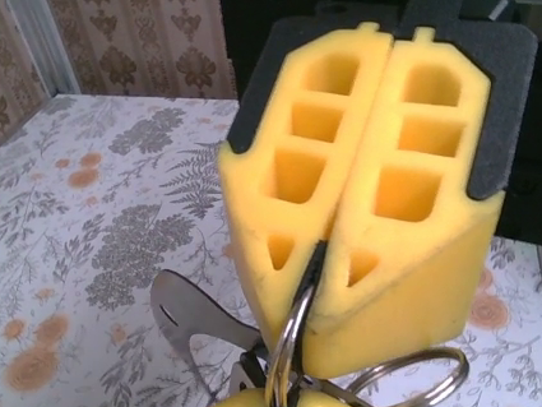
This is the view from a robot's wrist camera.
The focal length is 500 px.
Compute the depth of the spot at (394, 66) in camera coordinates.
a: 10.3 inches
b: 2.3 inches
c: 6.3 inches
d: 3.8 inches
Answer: d
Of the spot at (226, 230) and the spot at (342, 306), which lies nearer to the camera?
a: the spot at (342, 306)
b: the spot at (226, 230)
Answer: a
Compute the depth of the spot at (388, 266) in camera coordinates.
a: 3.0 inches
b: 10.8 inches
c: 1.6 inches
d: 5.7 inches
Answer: a
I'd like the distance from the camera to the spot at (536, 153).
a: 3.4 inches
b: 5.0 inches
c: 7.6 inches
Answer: b
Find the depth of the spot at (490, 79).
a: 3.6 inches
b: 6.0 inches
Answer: a
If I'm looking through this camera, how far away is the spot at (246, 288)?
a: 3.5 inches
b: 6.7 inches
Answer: a
